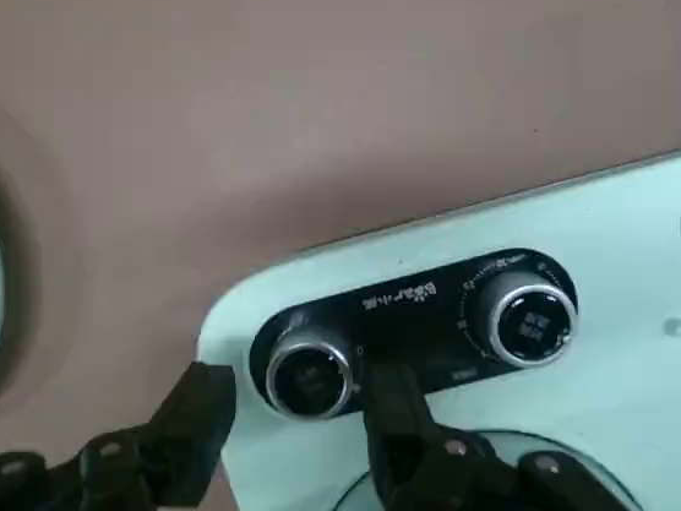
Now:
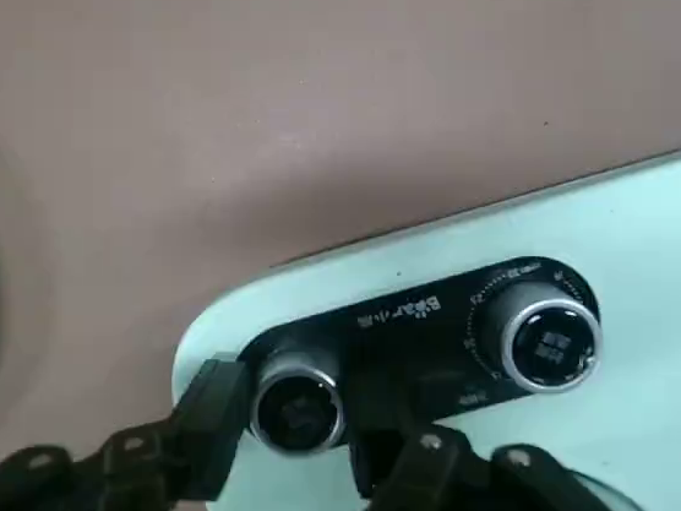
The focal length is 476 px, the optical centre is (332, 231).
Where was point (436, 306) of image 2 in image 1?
[433, 291]
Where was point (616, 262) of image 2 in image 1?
[592, 255]
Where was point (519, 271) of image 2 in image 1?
[507, 261]
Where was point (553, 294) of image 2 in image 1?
[535, 281]
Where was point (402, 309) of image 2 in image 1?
[402, 293]
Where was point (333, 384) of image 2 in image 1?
[342, 358]
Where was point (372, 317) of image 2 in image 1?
[376, 300]
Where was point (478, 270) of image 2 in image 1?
[470, 259]
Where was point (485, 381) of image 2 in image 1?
[475, 358]
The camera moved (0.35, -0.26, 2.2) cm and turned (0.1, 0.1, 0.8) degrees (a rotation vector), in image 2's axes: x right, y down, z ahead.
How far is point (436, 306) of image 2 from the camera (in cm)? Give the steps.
In image 1: (433, 291)
Lens distortion: small
With the camera's turn undone = (433, 291) rotated by (-0.1, -0.1, -0.8) degrees = (433, 290)
Parallax in y = 290 − 306 = -16 px
Pixels from centre = 290 − 231 = 59 px
Depth = (focal length × move down − pixels from centre × move ahead) ÷ parallax = (476 × (-0.26) − 59 × 2.2) ÷ (-16) = (-123.76 − 129.8) ÷ (-16) = -253.56 ÷ (-16) = 15.8 cm
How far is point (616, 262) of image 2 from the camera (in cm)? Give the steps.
In image 1: (592, 255)
Lens distortion: small
With the camera's turn undone = (592, 255) rotated by (-0.1, -0.1, -0.8) degrees = (591, 252)
Parallax in x = 591 − 616 = -25 px
Pixels from centre = 591 − 332 = 259 px
Depth = (focal length × move right − pixels from centre × move ahead) ÷ parallax = (476 × 0.35 − 259 × 2.2) ÷ (-25) = (166.6 − 569.8) ÷ (-25) = -403.2 ÷ (-25) = 16.1 cm
